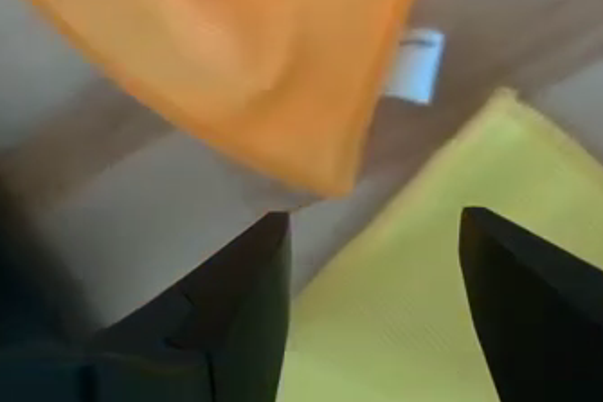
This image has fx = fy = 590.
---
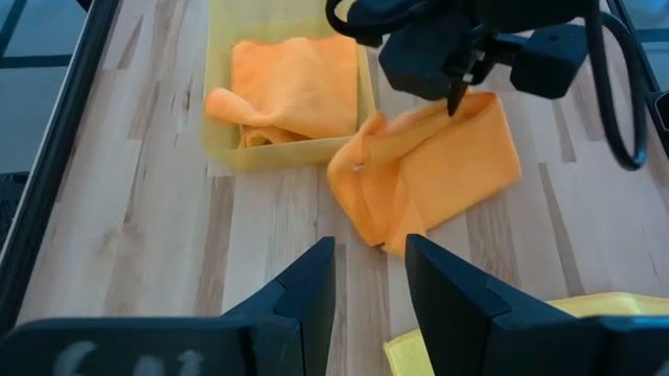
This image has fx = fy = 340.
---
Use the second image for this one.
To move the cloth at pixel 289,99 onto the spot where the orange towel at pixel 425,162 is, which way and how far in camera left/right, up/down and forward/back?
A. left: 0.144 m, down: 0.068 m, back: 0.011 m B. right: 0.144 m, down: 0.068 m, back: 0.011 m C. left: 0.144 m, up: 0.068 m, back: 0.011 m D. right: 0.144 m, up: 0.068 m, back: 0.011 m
B.
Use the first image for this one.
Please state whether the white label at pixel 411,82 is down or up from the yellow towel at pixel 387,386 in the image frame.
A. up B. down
A.
